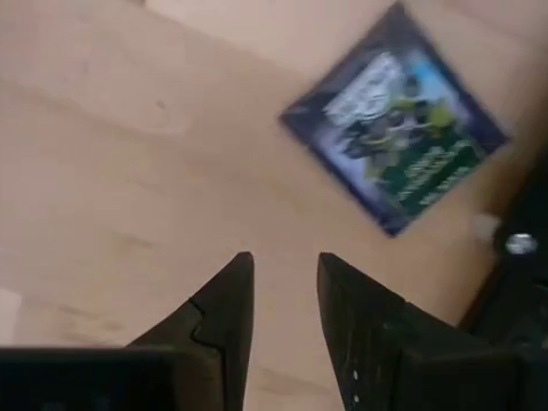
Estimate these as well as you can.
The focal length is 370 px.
viewer distance to the point at (146, 376) ... 34 mm
sensor-to-point at (156, 30) distance ... 140 mm
the point at (462, 134) / the point at (156, 30) distance ... 130 mm
the point at (265, 112) z-depth ... 151 mm
sensor-to-point at (452, 140) distance ... 157 mm
